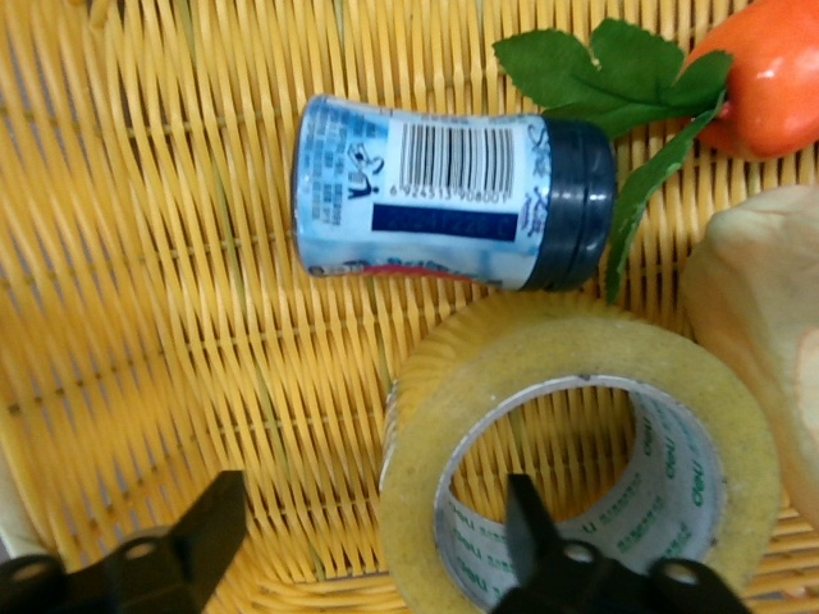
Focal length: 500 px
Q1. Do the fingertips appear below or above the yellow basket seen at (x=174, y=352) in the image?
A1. below

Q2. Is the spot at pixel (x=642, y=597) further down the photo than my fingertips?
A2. yes

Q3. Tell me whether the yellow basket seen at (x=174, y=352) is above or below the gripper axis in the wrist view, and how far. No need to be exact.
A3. 4 cm up

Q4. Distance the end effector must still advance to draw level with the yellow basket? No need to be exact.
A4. 2 cm

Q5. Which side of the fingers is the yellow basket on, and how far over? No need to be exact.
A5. 8 cm to the left

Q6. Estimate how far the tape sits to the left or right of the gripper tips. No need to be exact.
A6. 10 cm to the right

